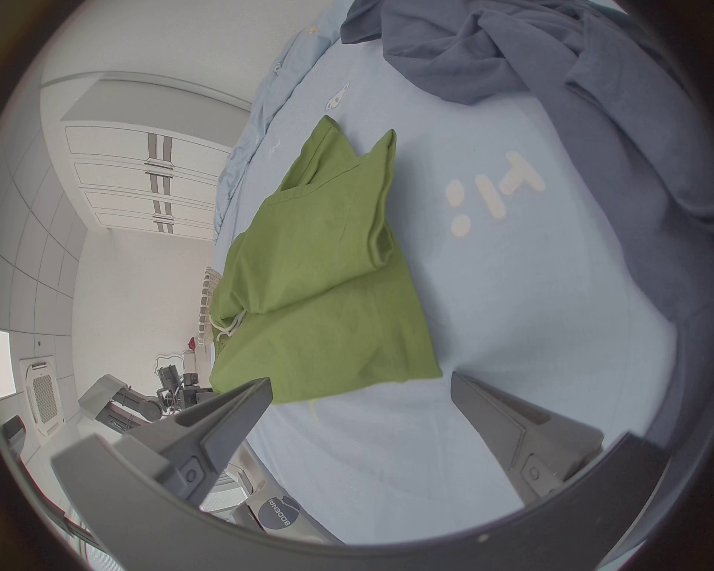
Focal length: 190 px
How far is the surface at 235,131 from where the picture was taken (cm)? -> The camera is 100.5 cm from the surface at 235,131.
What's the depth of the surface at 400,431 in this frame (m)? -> I'd say 0.099 m.
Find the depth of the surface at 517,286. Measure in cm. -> 6.7 cm from the camera.
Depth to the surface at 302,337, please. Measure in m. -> Its depth is about 0.143 m.
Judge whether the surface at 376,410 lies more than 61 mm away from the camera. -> yes
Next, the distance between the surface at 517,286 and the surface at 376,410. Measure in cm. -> Around 11.0 cm.
